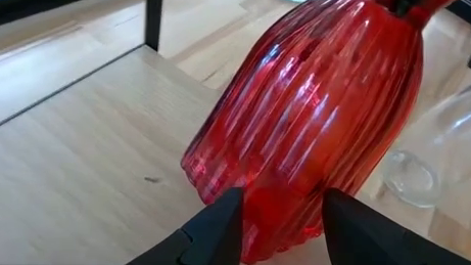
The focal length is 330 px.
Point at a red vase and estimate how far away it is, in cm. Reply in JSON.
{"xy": [299, 131], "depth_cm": 9.8}
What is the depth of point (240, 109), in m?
0.11
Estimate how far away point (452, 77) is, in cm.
38.7
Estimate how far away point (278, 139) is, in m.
0.10
